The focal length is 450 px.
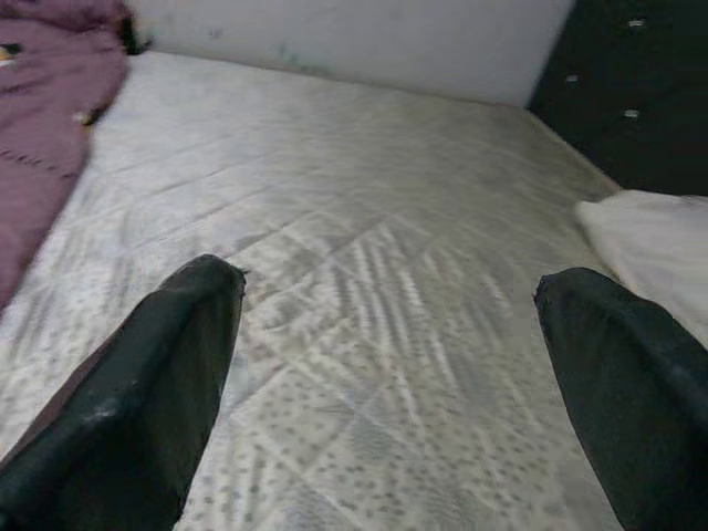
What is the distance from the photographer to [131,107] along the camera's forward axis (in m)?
0.911

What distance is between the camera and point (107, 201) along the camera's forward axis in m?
0.669

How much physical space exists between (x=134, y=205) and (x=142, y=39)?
70.6cm

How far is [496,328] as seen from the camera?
0.640m

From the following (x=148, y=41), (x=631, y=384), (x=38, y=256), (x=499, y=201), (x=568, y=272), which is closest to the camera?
(x=631, y=384)

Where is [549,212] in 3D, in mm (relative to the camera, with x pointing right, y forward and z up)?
(418, 970, 105)

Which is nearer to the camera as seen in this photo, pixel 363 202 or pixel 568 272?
pixel 568 272

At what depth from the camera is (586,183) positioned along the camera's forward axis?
1.154 m

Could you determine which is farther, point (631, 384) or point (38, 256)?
point (38, 256)

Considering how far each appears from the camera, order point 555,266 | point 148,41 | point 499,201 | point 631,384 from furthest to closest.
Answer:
point 148,41 > point 499,201 > point 555,266 > point 631,384

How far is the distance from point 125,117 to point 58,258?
425 millimetres

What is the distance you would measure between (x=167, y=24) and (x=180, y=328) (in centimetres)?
136.7

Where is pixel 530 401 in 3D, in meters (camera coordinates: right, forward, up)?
(0.213, 0.549, -0.171)

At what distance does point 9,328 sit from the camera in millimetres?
475

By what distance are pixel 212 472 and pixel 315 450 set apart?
3.84 inches

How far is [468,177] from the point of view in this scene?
1.013m

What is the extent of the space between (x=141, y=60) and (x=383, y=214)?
30.92 inches

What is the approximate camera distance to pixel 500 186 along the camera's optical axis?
3.333 feet

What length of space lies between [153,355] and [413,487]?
434 millimetres

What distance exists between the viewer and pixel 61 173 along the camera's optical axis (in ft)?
2.201

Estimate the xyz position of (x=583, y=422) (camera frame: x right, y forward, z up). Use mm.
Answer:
(44, 86, -31)

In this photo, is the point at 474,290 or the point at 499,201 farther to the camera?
the point at 499,201

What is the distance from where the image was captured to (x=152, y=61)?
1.124 meters
